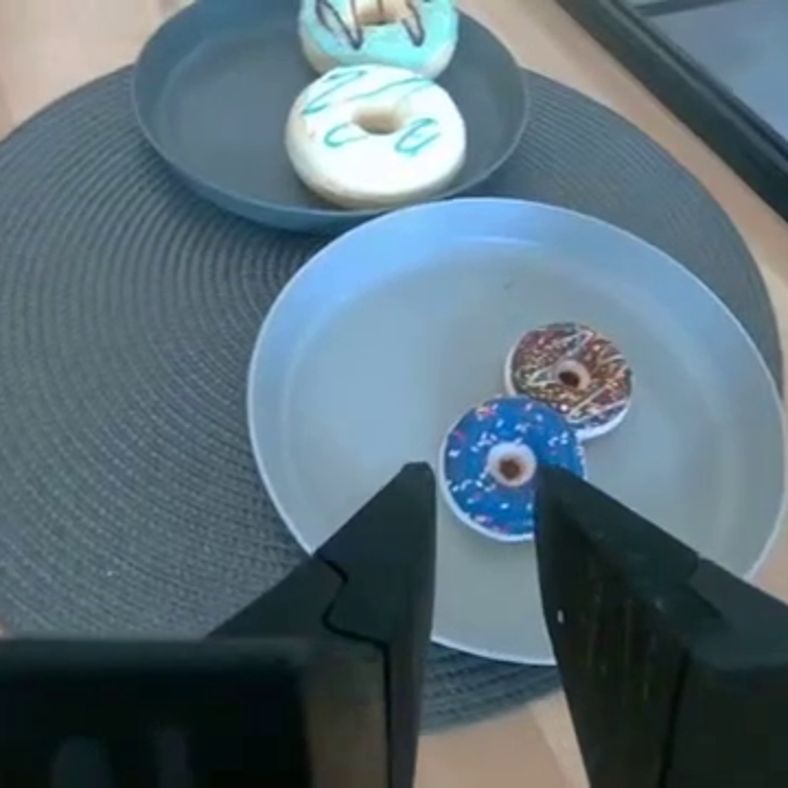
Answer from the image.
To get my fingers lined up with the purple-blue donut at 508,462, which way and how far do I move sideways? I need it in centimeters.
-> Right by 2.0 cm.
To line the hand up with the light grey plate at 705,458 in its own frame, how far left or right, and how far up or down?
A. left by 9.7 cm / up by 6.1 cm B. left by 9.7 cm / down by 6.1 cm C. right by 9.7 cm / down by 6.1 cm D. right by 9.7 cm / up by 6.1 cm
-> C. right by 9.7 cm / down by 6.1 cm
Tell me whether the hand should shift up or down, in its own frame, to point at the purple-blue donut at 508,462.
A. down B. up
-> A. down
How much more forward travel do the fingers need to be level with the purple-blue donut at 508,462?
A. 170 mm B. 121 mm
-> B. 121 mm
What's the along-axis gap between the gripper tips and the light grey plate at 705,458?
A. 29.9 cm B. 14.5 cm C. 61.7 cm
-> B. 14.5 cm
